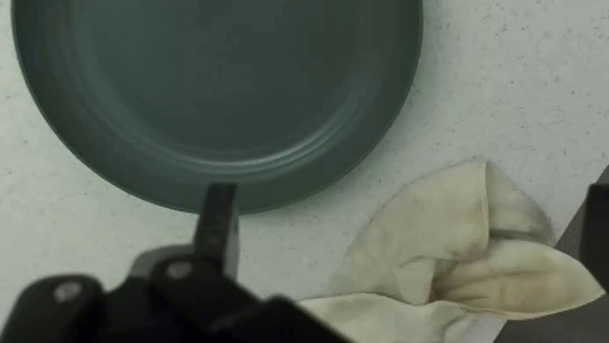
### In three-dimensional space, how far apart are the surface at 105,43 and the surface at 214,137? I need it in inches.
3.8 inches

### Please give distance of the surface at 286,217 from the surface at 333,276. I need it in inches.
About 2.4 inches.

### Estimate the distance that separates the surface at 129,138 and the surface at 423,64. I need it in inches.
About 8.2 inches apart.

